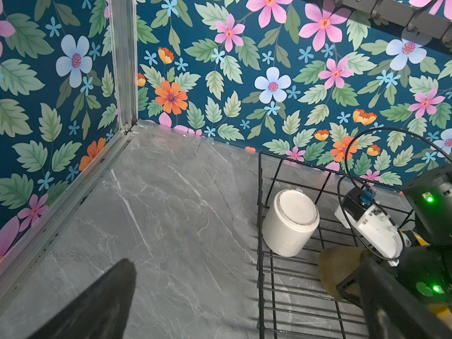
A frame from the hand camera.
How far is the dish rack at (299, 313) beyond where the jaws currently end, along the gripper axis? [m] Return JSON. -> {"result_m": 0.142}
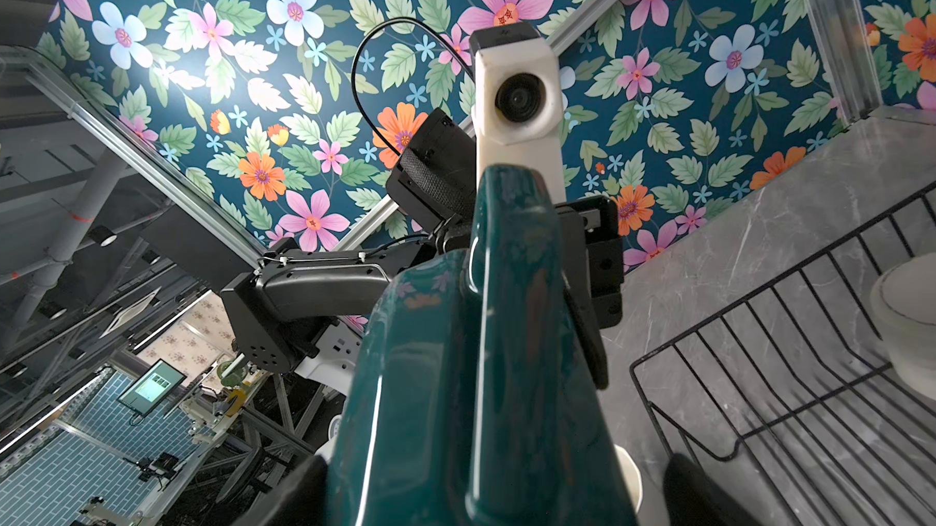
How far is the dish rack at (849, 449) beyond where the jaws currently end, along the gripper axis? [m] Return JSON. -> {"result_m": 0.147}
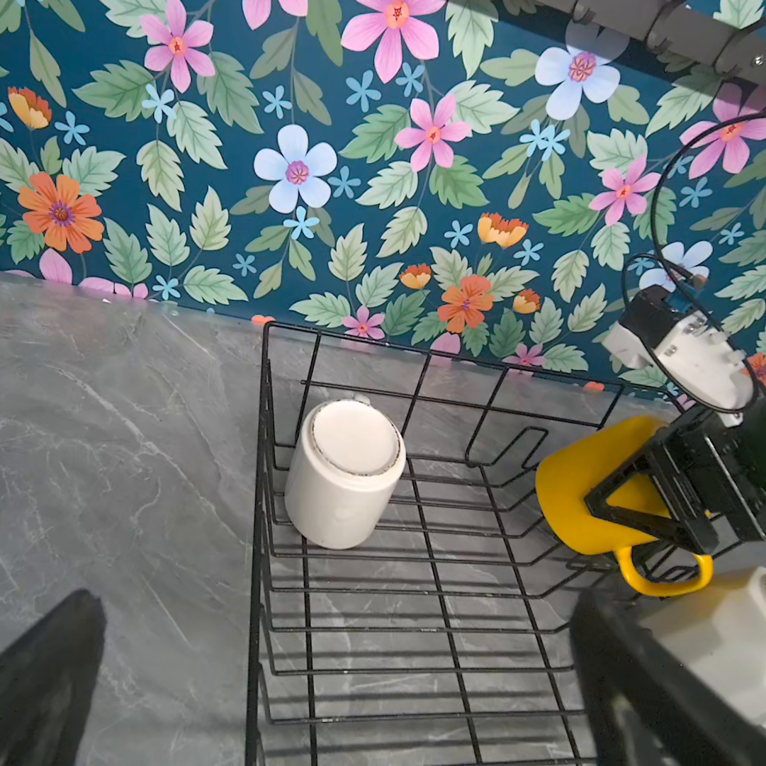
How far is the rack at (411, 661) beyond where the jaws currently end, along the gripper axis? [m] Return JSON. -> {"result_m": 0.154}
